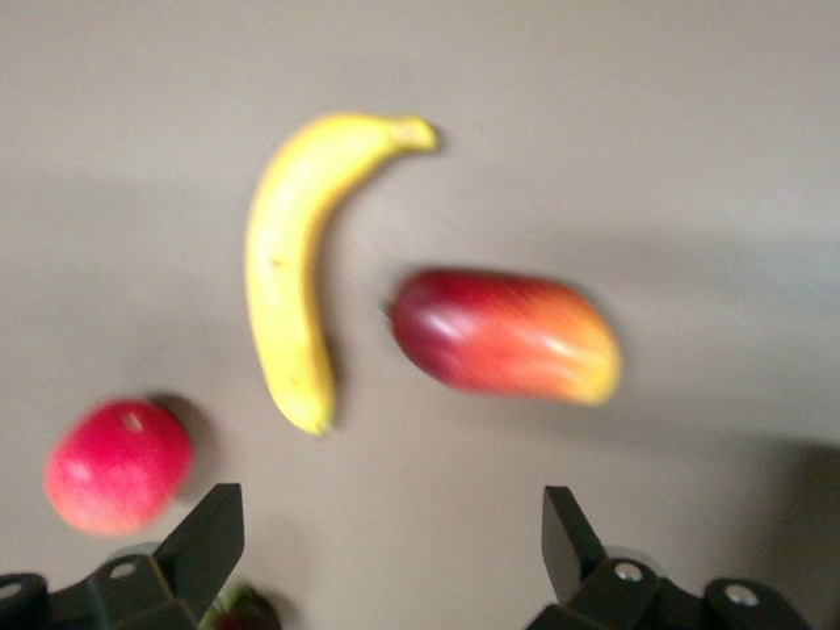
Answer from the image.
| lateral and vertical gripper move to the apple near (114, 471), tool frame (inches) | left by 6.6; down by 1.4 |
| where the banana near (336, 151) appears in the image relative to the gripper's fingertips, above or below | above |
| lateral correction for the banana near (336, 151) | left |
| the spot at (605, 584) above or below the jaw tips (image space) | below |
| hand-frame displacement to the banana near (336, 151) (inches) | left by 1.4; up by 5.6; forward by 4.6 |
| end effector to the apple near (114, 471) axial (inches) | 4.8 |
